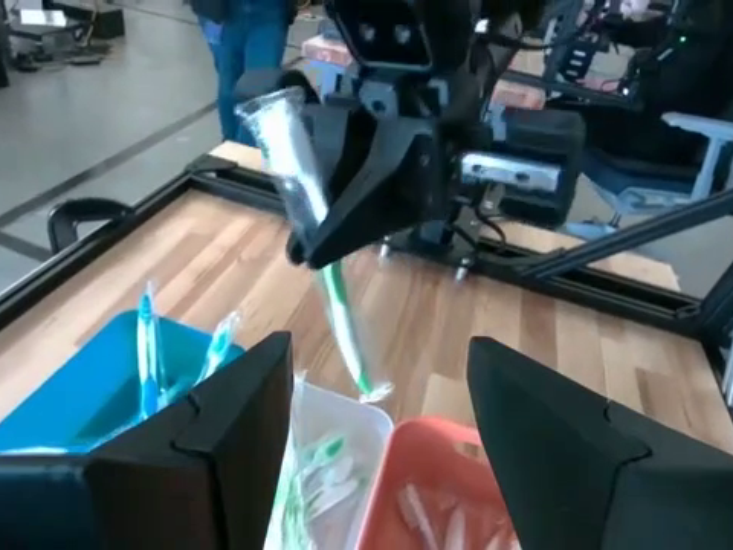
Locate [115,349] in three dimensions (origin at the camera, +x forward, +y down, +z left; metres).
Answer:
(0.417, 0.065, 0.219)

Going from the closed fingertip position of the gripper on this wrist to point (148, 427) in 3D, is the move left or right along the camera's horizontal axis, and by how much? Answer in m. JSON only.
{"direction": "left", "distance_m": 0.033}

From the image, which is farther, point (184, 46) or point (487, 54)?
point (184, 46)

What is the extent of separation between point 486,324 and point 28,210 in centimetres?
217.4

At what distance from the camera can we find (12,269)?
1731 millimetres

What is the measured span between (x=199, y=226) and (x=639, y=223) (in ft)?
1.829

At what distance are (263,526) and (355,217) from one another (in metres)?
0.157

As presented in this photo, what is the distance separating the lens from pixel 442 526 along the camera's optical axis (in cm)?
37.3

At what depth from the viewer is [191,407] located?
0.070 m

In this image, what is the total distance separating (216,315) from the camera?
53.2 cm

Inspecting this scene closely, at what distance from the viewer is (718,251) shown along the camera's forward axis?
2.204 meters

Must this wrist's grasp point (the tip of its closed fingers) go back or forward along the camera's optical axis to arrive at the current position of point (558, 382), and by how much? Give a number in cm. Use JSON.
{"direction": "back", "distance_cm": 2.8}

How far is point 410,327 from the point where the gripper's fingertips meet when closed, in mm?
469

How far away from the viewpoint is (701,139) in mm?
1895

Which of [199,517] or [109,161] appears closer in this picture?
[199,517]

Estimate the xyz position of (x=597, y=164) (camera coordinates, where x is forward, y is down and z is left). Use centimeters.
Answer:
(208.5, -45.5, -94.7)

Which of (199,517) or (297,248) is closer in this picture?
(199,517)

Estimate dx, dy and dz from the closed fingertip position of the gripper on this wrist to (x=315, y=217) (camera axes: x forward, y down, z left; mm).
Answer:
(106, -45, 26)

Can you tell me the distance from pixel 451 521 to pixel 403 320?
0.249 metres

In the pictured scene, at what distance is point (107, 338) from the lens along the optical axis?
15.89 inches

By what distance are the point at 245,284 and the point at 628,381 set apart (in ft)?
1.481

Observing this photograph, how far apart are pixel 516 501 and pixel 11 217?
2.426 metres

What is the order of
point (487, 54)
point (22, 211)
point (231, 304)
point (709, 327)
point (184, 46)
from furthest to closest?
point (184, 46) > point (22, 211) > point (709, 327) > point (231, 304) > point (487, 54)

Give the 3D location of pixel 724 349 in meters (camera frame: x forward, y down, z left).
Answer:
(0.637, 0.093, -0.445)

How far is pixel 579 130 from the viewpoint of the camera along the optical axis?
21.0 cm

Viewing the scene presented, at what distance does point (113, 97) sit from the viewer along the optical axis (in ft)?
10.330

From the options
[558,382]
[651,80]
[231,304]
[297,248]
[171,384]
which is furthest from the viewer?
[651,80]
